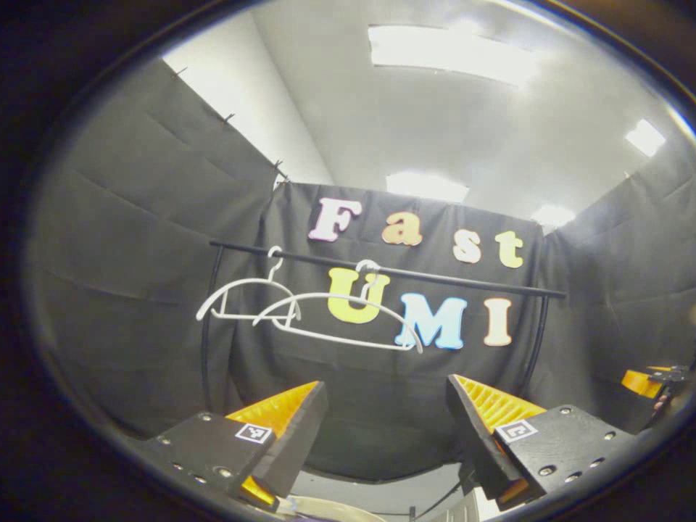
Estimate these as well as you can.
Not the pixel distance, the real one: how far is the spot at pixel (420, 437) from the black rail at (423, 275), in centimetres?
Roughly 106.4 centimetres in a straight line.

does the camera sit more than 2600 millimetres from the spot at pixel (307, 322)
Nope.

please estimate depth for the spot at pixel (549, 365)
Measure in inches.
Roughly 26.4 inches.

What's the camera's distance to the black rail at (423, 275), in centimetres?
47.5 centimetres from the camera.

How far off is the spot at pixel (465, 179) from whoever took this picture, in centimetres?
Close to 281.7 centimetres.

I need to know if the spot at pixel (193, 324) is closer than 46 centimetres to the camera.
Nope.

